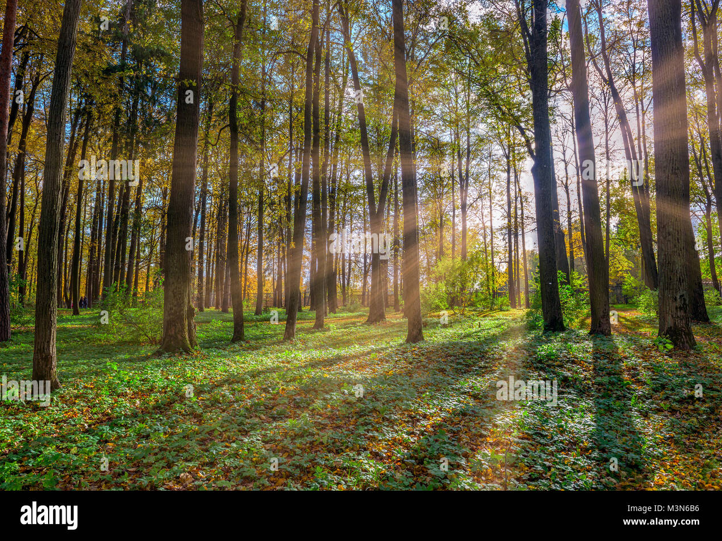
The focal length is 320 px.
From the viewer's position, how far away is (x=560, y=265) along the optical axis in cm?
1622

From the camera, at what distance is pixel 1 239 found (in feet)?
34.1

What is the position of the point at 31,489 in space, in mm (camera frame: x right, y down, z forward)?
(-3097, 2061, 3023)

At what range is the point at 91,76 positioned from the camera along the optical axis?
13.5m

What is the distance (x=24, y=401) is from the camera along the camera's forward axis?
189 inches

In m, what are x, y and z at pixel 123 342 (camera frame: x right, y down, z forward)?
(-7.82, 2.38, 10.57)

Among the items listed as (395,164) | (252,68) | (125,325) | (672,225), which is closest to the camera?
(672,225)

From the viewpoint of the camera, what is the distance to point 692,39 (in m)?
15.4

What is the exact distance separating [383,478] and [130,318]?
10410 millimetres

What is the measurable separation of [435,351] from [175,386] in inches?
265

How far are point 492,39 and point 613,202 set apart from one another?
20.7 metres

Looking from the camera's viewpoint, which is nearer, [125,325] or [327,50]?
[125,325]

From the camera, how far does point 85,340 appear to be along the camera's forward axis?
10754 millimetres

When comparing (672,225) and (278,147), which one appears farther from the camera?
(278,147)

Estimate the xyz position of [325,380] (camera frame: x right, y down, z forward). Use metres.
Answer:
(-0.75, 2.30, 6.73)

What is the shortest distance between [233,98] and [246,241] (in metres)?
22.5

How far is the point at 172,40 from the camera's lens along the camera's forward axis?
46.0 feet

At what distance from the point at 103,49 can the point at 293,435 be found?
1683cm

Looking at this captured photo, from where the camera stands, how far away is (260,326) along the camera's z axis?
16200mm

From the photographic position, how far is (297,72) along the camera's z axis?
19.1 meters

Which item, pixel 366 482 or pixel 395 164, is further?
pixel 395 164

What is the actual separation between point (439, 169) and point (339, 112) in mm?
8170
